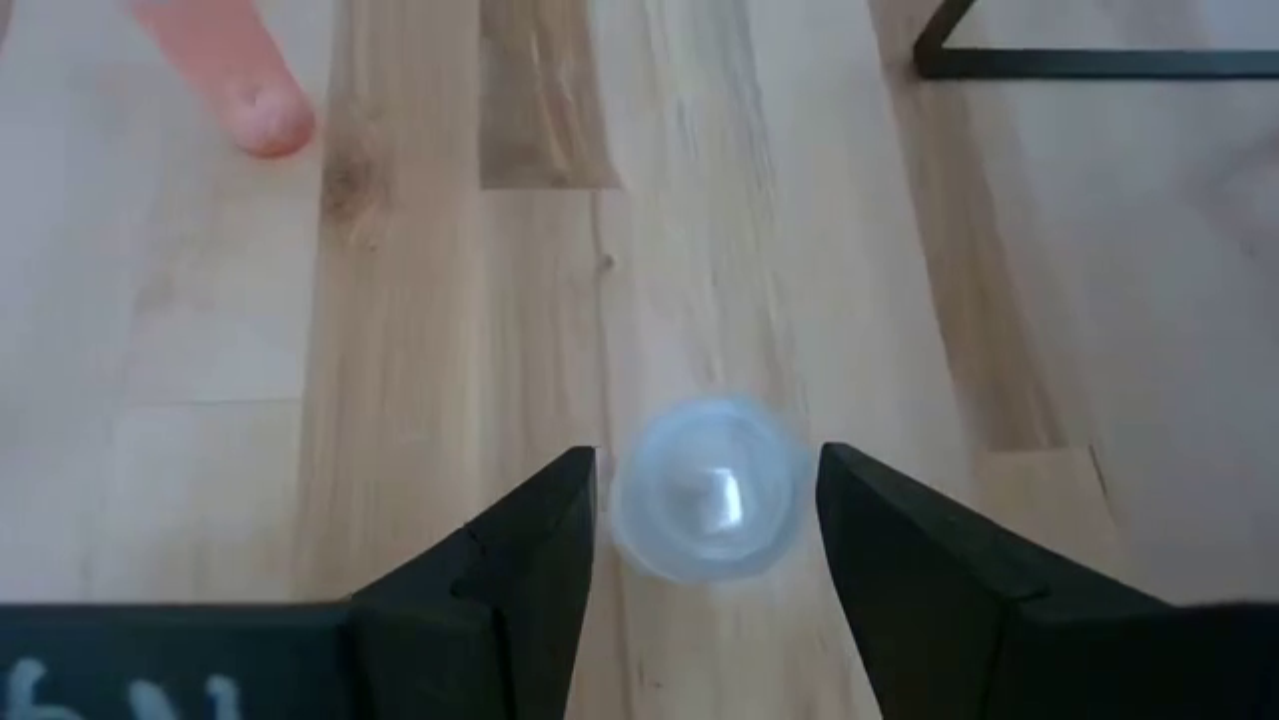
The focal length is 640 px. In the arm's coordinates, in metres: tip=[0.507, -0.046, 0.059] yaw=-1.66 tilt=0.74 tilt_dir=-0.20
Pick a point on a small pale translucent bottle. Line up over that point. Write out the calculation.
Small pale translucent bottle: at (712, 489)
Going straight down, the gripper lands at: (710, 474)
Gap right in the picture ≈ -0.001 m
Gap up in the picture ≈ -0.003 m
Picture right, in the arm's axes = (cos(yaw), sin(yaw)) = (cos(-1.66), sin(-1.66)) = (-0.089, -0.996)
Picture up, in the arm's axes = (-sin(yaw), cos(yaw)) = (0.996, -0.089)
Move = gap right * picture right + gap up * picture up = -0.001 * (-0.089, -0.996) + (-0.003) * (0.996, -0.089) = (-0.003, 0.001) m
Goal = tip + move = (0.507, -0.046) + (-0.003, 0.001) = (0.504, -0.045) m
Distance to move = sqrt((-0.003)^2 + 0.001^2) = 0.003 m
Lined up before the move (within 0.02 m)? 0.003 < 0.02, so yes
